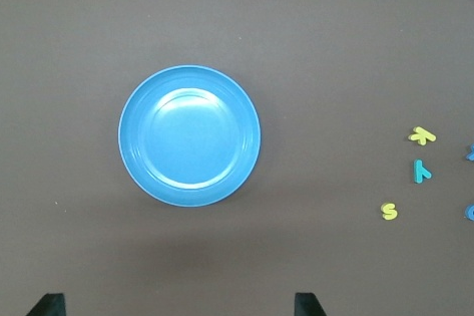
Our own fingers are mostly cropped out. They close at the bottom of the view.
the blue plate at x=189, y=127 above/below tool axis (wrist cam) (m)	0.066 up
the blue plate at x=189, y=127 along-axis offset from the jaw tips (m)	0.398
